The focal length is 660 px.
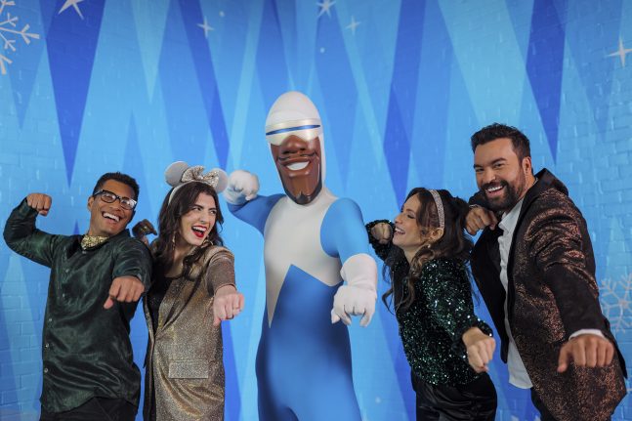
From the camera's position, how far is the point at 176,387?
7.25 feet

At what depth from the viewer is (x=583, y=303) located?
5.64ft

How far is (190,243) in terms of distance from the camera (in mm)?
2445

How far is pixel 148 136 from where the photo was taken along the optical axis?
3.52 m

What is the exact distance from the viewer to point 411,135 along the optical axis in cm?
369

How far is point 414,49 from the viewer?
12.1 ft

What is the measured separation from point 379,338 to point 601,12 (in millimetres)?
2041

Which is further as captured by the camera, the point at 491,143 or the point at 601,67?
the point at 601,67

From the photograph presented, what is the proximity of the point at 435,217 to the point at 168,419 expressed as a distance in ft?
4.01

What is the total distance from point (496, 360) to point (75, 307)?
200 centimetres

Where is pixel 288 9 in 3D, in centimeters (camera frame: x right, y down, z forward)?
(-18, -131, 427)

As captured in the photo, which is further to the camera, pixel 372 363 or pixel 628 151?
pixel 372 363

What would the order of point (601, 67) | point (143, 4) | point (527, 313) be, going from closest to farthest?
point (527, 313) < point (601, 67) < point (143, 4)

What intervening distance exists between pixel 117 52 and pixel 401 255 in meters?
1.89

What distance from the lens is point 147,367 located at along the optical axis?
2287 mm

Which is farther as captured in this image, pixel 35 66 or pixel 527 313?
pixel 35 66

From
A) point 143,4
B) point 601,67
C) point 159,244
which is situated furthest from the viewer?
point 143,4

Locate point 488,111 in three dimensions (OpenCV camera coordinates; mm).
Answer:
(887, -506, 3367)

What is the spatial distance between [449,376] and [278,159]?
1.01 metres

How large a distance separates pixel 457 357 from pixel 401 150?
1644 mm

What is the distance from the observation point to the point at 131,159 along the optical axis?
3434mm

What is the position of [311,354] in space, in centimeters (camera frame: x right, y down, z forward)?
(-2, 51, 233)

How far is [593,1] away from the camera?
3020 millimetres
